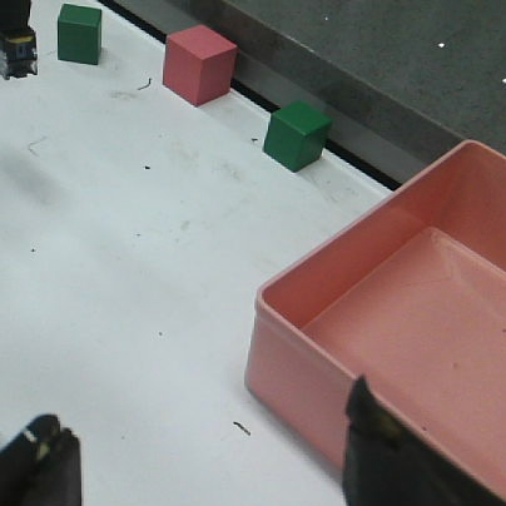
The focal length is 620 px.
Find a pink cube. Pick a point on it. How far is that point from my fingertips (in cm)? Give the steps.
Where the fingertips would meet: pixel (212, 455), depth ≈ 11.7 cm
Pink cube: pixel (198, 56), depth ≈ 68.9 cm
Forward = object depth - fingertip depth = 68.9 - 11.7 = 57.2 cm
Right of the fingertips ≈ -0.1 cm
Down from the fingertips ≈ -28.6 cm
Total distance = √(forward² + right² + down²) = √(57.2² + (-0.1)² + (-28.6)²) = 64.0 cm
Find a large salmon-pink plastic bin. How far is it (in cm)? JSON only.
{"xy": [457, 297], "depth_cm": 57.0}
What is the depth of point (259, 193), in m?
0.64
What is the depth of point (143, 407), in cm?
45.2
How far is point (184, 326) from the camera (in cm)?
50.9
